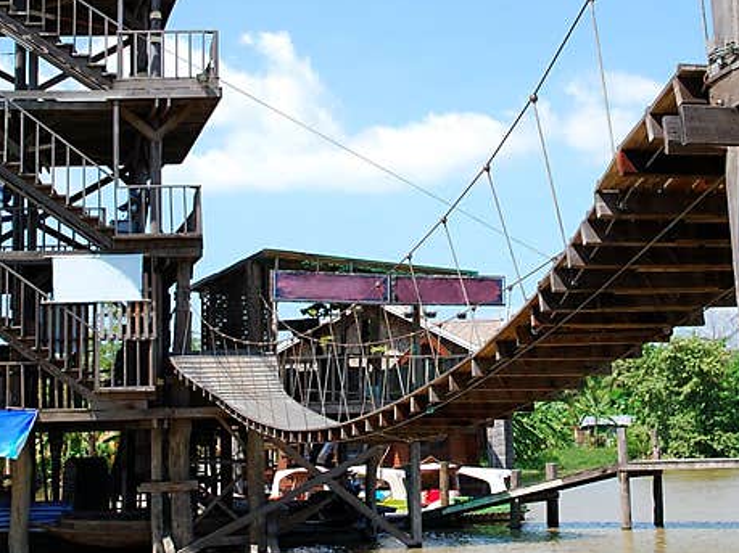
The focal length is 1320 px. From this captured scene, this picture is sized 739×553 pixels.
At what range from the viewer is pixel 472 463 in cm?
3147

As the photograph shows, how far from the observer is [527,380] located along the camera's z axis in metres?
11.4

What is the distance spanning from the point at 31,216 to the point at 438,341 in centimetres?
869

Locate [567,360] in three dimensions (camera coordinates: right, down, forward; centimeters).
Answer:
(160, 68, 1063)

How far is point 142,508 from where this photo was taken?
2362 centimetres

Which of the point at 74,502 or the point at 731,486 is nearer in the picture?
the point at 74,502

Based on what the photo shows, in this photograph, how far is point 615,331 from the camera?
386 inches

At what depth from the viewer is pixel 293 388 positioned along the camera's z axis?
22.2 m

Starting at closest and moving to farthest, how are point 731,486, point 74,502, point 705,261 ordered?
point 705,261
point 74,502
point 731,486

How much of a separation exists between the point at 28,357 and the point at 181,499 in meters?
3.28

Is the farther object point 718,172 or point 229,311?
point 229,311

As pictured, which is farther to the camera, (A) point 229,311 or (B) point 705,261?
(A) point 229,311

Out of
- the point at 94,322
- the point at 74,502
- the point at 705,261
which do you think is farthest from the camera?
the point at 74,502

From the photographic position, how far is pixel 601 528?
24547 millimetres

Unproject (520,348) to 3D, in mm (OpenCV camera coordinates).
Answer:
(1156, 547, 10077)

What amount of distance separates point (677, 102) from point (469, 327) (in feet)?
65.7

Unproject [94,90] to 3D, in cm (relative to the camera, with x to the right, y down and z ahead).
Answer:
(-434, -293, 2081)

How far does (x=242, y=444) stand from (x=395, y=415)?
9831 millimetres

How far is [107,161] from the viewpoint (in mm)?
23988

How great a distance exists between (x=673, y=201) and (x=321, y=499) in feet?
55.6

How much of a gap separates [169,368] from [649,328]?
12.5m

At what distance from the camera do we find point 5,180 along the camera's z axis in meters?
20.2

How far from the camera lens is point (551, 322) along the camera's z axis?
9.29 meters
